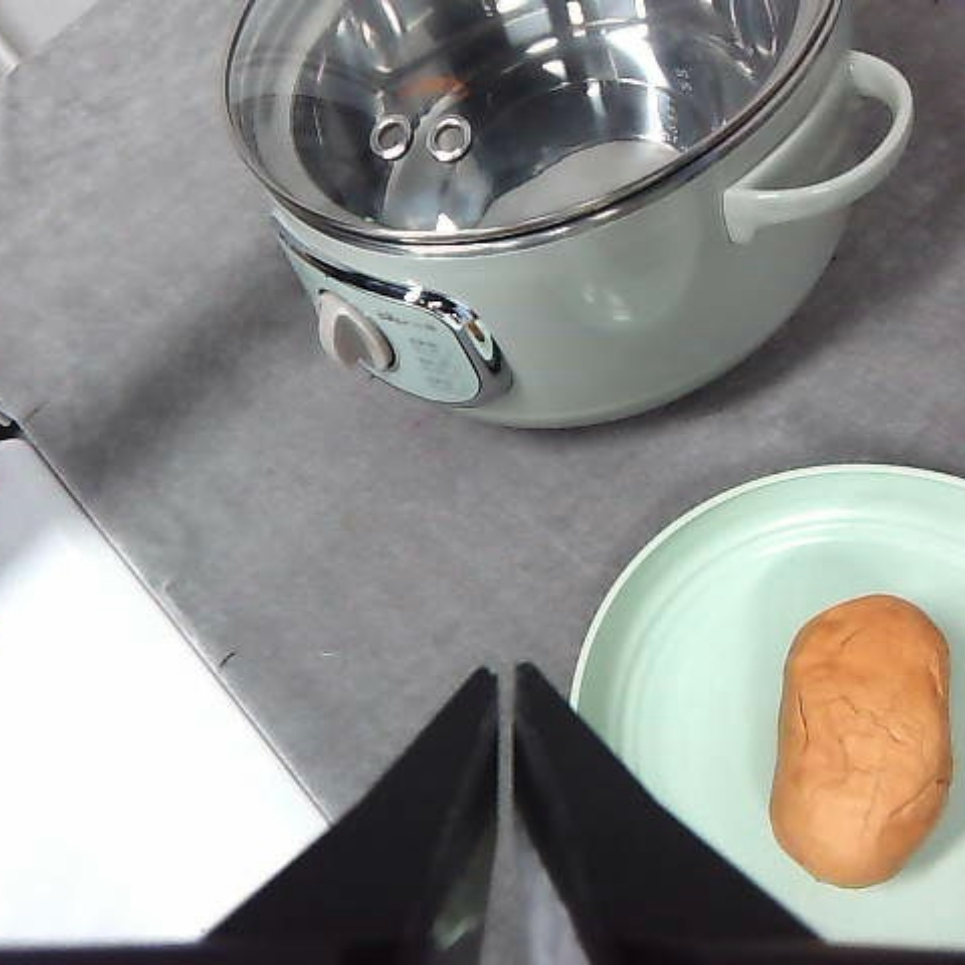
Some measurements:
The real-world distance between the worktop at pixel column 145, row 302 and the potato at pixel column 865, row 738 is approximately 18.2 inches.
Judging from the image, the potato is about 3.5 inches long.
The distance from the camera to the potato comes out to 10.8 inches.
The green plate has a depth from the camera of 13.7 inches.
